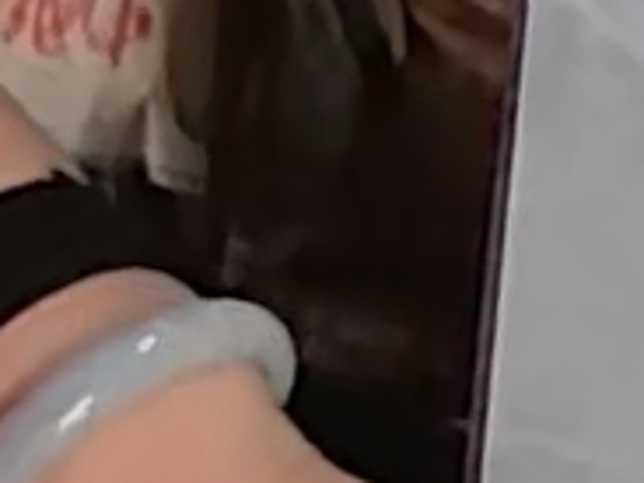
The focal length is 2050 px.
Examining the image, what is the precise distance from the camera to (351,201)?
2.629 ft

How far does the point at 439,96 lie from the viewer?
790 millimetres

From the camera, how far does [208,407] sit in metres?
0.34

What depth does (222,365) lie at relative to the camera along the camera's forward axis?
1.120 ft

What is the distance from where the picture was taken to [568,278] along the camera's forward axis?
1.240 ft

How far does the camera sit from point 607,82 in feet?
1.28

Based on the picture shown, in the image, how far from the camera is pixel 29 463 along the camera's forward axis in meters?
0.33

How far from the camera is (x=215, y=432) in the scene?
1.104ft
